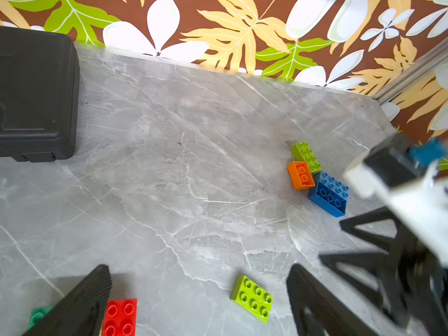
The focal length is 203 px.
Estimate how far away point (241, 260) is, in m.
0.304
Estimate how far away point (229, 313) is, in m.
0.268
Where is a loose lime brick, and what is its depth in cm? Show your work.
Pixel: (252, 298)
Edge pixels: (245, 308), (260, 287)
Apparent size = √((260 - 245)² + (308 - 287)²) = 26 px
True size ≈ 3.2 cm
Depth = focal length · true size / apparent size = 203 · 3.2 / 26 = 25.0 cm
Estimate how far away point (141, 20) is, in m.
0.411
